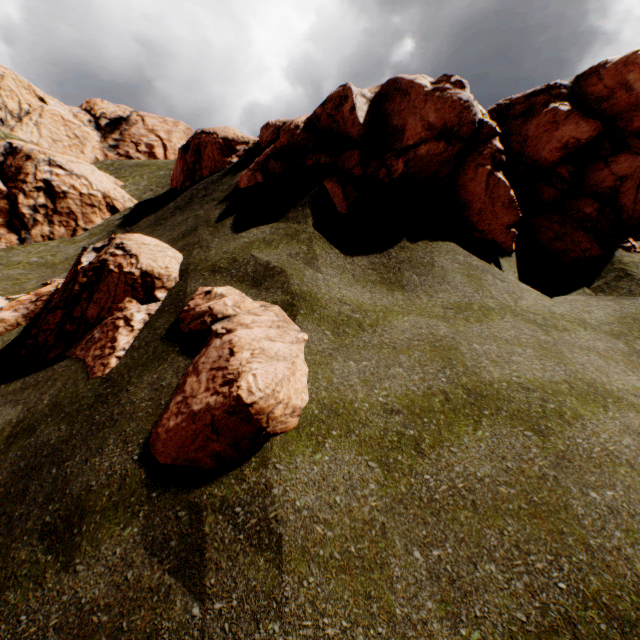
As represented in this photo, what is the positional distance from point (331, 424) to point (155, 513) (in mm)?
3044

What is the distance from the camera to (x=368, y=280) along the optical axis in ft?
31.9

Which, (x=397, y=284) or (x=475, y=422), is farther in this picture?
(x=397, y=284)

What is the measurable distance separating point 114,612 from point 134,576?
382mm

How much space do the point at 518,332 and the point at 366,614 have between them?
7224mm

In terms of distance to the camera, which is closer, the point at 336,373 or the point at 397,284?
the point at 336,373

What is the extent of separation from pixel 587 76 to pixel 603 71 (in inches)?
31.7

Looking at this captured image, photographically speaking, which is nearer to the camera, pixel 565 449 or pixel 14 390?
pixel 565 449

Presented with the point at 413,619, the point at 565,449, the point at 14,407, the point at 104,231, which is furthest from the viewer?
the point at 104,231

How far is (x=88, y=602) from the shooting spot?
4.32 m

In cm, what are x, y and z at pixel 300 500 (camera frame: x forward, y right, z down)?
(468, -29, 264)

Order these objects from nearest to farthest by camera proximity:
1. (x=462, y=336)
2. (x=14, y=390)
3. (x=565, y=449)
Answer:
(x=565, y=449), (x=462, y=336), (x=14, y=390)

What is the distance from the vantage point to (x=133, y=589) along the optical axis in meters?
4.29

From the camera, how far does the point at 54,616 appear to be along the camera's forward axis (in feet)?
14.2

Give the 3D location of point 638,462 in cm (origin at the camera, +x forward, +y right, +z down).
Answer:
(556, 553, 248)

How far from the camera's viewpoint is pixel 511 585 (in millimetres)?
4340

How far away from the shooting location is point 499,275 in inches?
432

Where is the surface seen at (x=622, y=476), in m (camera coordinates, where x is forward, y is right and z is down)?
(5.32, 5.03, 2.60)

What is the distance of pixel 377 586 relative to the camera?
4.28m

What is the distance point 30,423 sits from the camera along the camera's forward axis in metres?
7.54

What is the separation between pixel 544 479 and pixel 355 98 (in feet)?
43.0

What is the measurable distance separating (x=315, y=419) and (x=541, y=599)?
3851mm

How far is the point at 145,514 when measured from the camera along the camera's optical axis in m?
4.97
